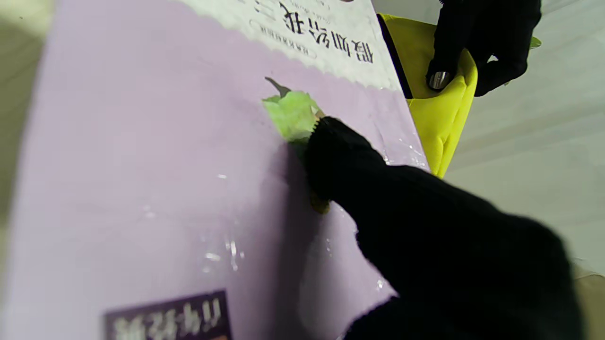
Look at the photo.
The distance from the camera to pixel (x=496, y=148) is 605 millimetres.
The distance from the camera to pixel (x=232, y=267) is 81 millimetres.
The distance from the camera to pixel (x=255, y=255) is 87 millimetres.
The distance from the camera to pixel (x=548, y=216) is 471 millimetres.
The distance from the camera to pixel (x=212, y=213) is 83 millimetres.
